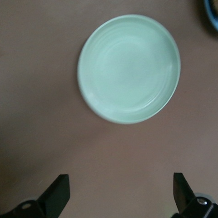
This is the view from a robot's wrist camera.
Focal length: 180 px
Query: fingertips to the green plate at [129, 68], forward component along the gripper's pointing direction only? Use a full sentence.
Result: The axial distance from the jaws to the green plate at [129, 68] is 19.9 cm.
